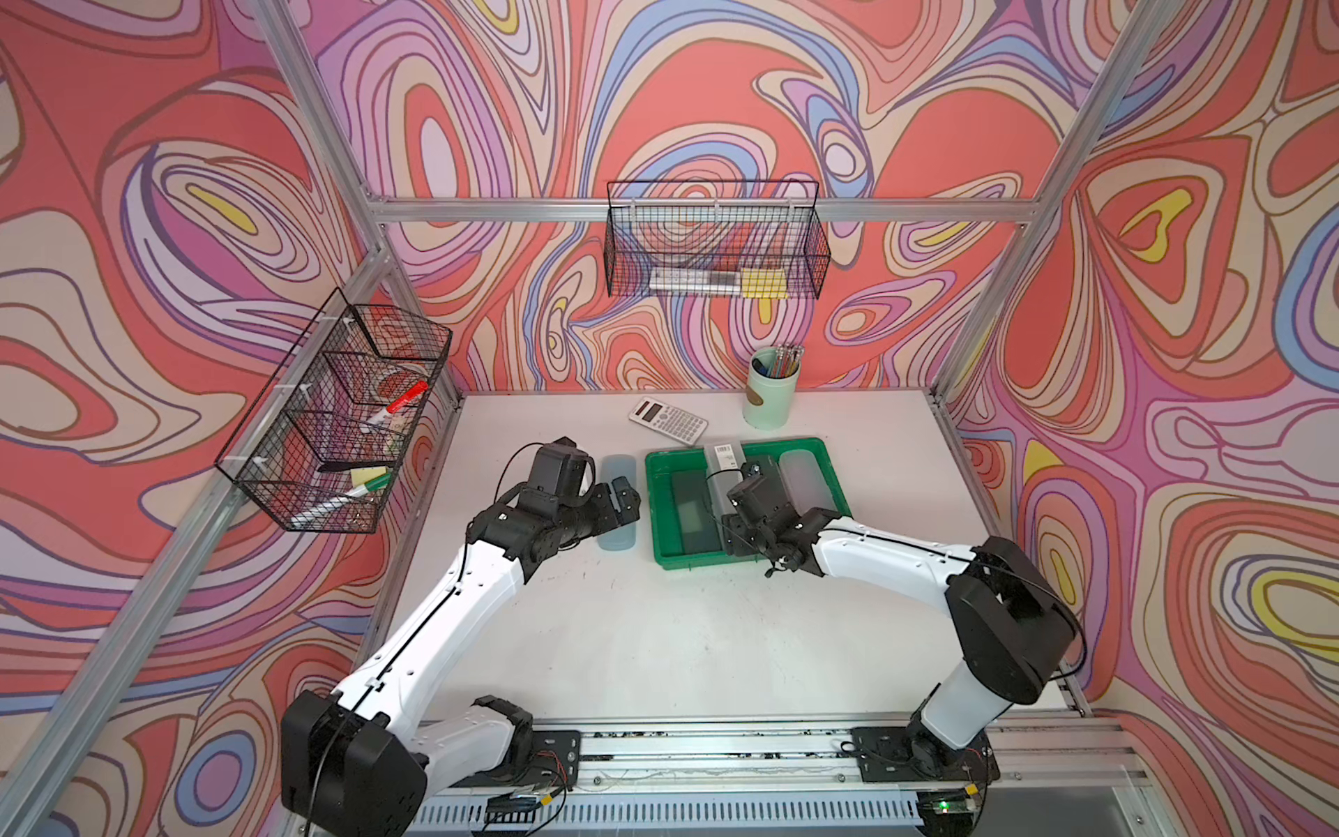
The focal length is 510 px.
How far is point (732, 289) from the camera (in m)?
0.849
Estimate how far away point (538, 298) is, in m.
1.078
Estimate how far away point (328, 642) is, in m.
0.821
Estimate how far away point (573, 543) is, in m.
0.722
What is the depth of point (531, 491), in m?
0.601
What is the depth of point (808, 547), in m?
0.630
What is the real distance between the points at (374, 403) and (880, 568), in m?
0.799
